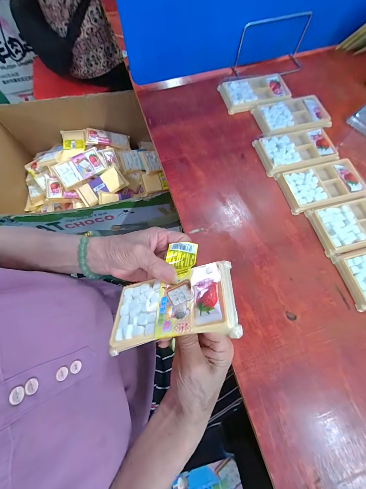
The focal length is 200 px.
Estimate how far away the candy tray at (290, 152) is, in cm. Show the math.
Endpoints: (260, 159), (330, 139)
True size: about 13.1 cm
Size in pixels = sqrt((330 - 260)^2 + (159 - 139)^2) = 73 px
Distance = focal length * true size / size in pixels = 200 * 13.1 / 73 = 35.9 cm
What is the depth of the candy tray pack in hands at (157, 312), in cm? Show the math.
Endpoints: (109, 343), (241, 325)
True size: about 13.8 cm
Size in pixels = sqrt((241 - 109)^2 + (343 - 325)^2) = 133 px
Distance = focal length * true size / size in pixels = 200 * 13.8 / 133 = 20.8 cm
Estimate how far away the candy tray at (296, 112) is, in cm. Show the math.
Endpoints: (255, 121), (327, 110)
True size: about 14.0 cm
Size in pixels = sqrt((327 - 255)^2 + (121 - 110)^2) = 73 px
Distance = focal length * true size / size in pixels = 200 * 14.0 / 73 = 38.4 cm
